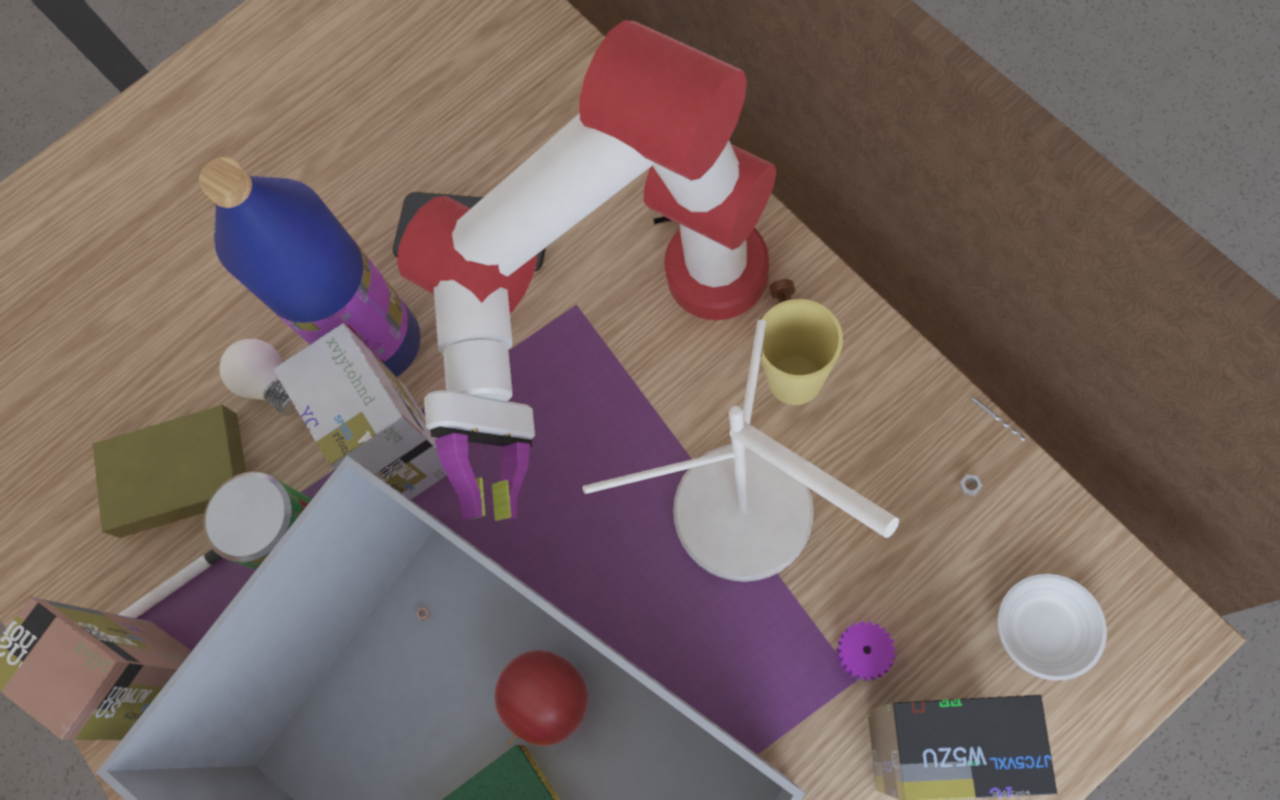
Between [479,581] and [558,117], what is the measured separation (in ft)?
1.543

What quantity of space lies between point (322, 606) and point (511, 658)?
0.547 feet

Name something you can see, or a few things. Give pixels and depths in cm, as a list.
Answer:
- box (962, 748): 68.7 cm
- marker (171, 584): 95.1 cm

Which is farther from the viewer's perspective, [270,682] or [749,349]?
[749,349]

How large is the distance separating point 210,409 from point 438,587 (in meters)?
0.273

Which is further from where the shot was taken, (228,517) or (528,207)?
(228,517)

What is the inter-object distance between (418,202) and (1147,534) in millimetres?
792

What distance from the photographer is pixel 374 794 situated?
885 millimetres

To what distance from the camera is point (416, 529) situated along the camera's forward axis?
915mm

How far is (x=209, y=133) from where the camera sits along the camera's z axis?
1.113m

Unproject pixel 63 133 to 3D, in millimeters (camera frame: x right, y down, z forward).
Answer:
(-1244, -575, 2294)

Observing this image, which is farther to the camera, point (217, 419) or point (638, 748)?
point (217, 419)

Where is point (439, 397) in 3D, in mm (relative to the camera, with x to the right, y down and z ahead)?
(-142, -2, 751)

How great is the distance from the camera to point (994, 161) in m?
0.816

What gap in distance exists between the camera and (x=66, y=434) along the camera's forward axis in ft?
3.355

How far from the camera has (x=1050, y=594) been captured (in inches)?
34.36

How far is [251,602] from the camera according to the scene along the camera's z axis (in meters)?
0.738

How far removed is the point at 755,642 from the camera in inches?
35.14
